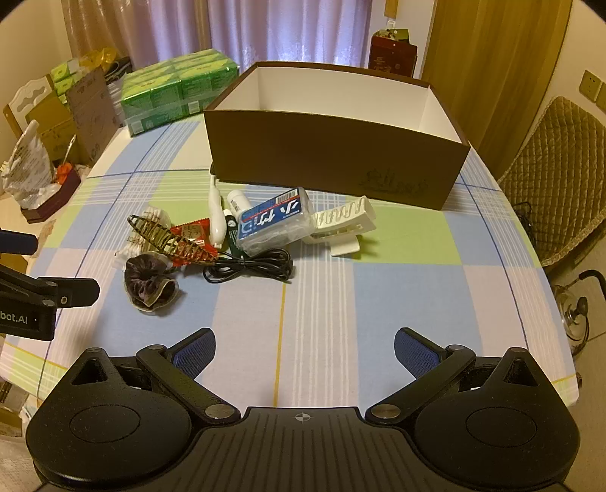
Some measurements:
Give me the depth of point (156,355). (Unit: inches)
3 inches

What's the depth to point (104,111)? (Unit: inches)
39 inches

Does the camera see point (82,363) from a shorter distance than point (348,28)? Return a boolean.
true

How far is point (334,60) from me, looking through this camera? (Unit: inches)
51 inches

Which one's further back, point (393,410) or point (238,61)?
point (238,61)

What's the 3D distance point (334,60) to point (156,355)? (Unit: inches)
66 inches

